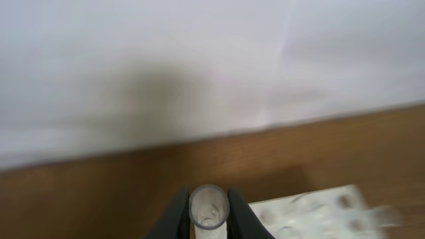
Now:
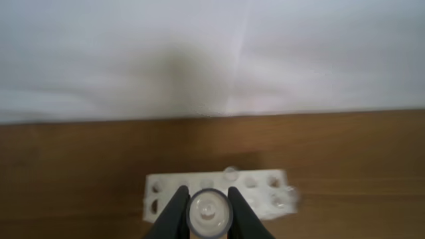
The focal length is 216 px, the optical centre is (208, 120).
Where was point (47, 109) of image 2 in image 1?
[53, 145]
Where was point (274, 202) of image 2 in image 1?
[358, 230]
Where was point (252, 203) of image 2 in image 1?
[329, 235]
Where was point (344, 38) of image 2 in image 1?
[406, 14]
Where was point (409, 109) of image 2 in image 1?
out of view
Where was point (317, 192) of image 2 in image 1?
[386, 204]
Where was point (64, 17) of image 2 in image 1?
[67, 28]
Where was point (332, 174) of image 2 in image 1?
[397, 180]
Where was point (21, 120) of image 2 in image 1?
[23, 161]
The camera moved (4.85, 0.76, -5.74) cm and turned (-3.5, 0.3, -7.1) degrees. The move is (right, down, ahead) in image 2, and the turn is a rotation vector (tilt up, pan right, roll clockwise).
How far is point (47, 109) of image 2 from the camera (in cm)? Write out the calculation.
Same point in image 1: (53, 145)
Lens distortion: small
With the camera's turn undone = (53, 145) rotated by (3.5, -0.3, 7.1) degrees = (51, 112)
Disparity in x = 51 - 47 = 4 px, too small to triangulate
Depth ≈ 39.0 cm
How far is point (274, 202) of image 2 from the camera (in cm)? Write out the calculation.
Same point in image 1: (358, 230)
Lens distortion: small
With the camera's turn undone = (358, 230) rotated by (3.5, -0.3, 7.1) degrees = (338, 230)
Disparity in x = 338 - 274 = 64 px
Pixels from centre = 338 - 208 = 130 px
Depth = (focal length × move right - pixels from centre × move ahead) / disparity = (216 × 4.85 - 130 × (-5.74)) / 64 = (1047.6 - (-746.2)) / 64 = 1793.8 / 64 = 28.0 cm
